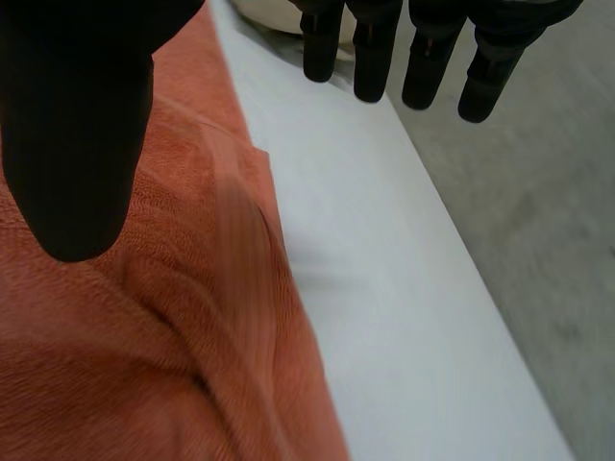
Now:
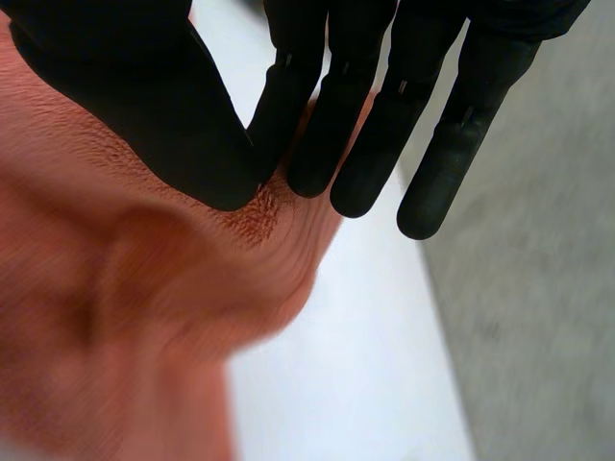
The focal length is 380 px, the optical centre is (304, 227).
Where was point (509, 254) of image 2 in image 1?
[571, 248]
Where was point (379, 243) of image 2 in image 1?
[436, 259]
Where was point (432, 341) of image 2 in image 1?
[510, 353]
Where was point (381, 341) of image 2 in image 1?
[466, 361]
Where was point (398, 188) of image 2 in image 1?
[437, 202]
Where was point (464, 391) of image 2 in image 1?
[555, 403]
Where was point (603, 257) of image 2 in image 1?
out of view
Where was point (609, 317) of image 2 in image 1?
out of view
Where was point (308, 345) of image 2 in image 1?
[404, 376]
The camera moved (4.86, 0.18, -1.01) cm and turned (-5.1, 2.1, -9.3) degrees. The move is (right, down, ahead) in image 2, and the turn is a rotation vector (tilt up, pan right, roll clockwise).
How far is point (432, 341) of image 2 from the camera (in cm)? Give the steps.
Match in image 1: (510, 353)
Lens distortion: small
With the camera's turn undone = (510, 353) rotated by (5.1, -2.1, 9.3) degrees = (468, 343)
Parallax in x = 468 - 432 = 36 px
Pixels from centre = 468 - 304 = 164 px
Depth = (focal length * move right - pixels from centre * move ahead) / parallax = (380 * 4.86 - 164 * (-1.01)) / 36 = (1846.8 - (-165.64)) / 36 = 2012.44 / 36 = 55.9 cm
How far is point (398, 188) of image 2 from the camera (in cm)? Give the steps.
Match in image 1: (437, 202)
Lens distortion: small
With the camera's turn undone = (437, 202) rotated by (5.1, -2.1, 9.3) degrees = (428, 189)
Parallax in x = 428 - 398 = 30 px
Pixels from centre = 428 - 304 = 124 px
Depth = (focal length * move right - pixels from centre * move ahead) / parallax = (380 * 4.86 - 124 * (-1.01)) / 30 = (1846.8 - (-125.24)) / 30 = 1972.04 / 30 = 65.7 cm
